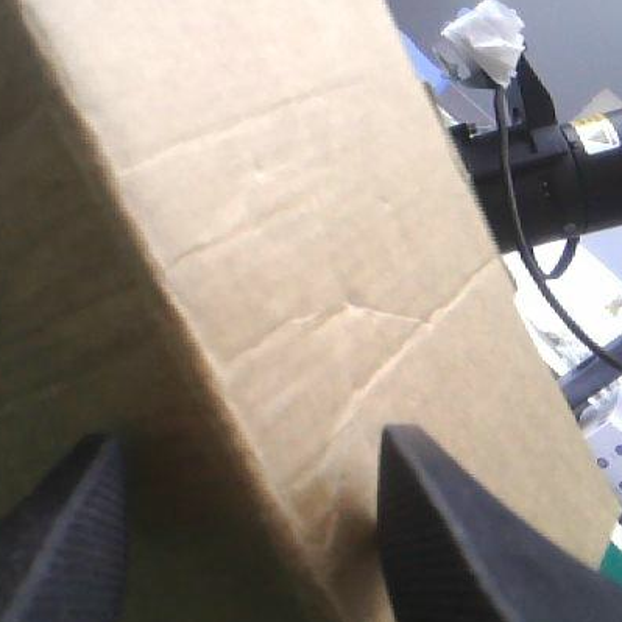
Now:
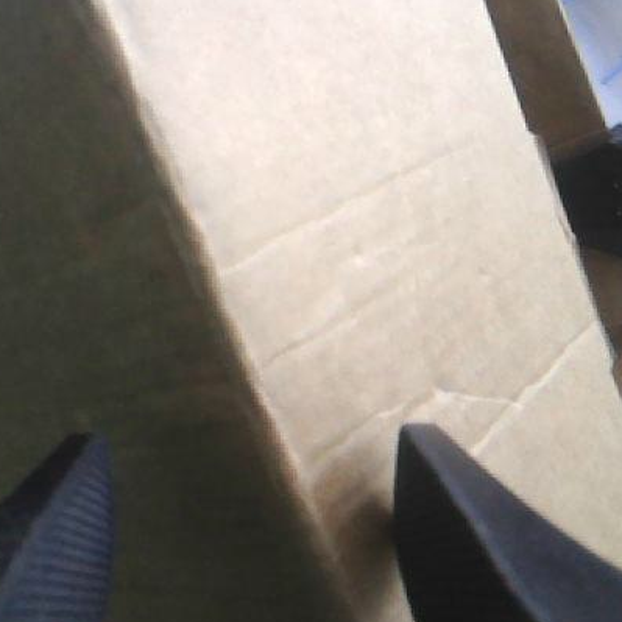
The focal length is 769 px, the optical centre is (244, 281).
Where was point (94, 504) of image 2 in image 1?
on the gripper
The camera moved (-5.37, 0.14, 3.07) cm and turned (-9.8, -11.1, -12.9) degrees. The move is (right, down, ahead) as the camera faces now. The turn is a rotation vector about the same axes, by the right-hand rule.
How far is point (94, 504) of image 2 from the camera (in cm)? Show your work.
In image 1: it moves with the camera, so can't triangulate
Depth by eye: about 10.6 cm
